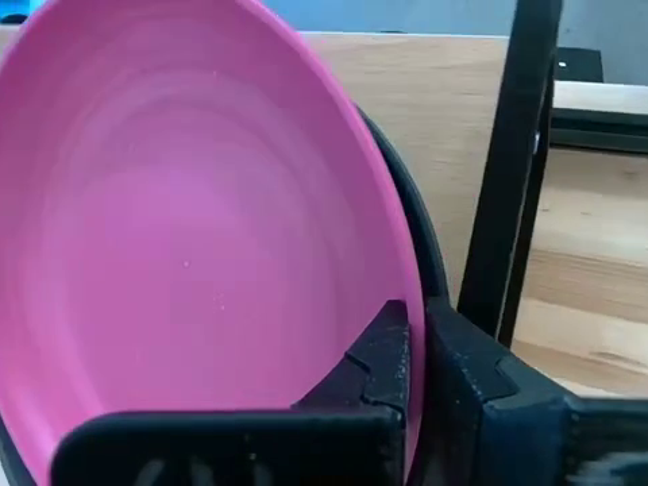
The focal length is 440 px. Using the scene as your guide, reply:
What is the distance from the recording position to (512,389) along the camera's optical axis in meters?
0.060

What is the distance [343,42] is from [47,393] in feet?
0.611

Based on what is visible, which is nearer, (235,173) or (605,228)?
(235,173)

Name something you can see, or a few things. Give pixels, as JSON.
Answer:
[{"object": "dark grey plate", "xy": [425, 259]}]

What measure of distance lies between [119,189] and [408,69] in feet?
0.391

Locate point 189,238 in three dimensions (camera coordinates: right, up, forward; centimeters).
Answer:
(-4.7, 0.2, 16.2)

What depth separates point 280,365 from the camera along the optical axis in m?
0.145

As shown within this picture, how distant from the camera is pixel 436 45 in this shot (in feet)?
0.518

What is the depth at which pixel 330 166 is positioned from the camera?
0.122 metres

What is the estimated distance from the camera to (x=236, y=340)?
0.154m

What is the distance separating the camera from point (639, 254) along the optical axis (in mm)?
242

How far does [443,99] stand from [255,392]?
0.123 meters

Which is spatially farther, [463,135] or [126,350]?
[126,350]

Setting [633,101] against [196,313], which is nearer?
[196,313]

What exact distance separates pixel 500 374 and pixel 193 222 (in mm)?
124

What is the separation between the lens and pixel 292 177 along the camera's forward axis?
5.32 inches

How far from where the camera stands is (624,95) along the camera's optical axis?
24.9 cm

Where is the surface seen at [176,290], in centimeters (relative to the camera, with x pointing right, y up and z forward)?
(-5.3, -1.8, 16.7)
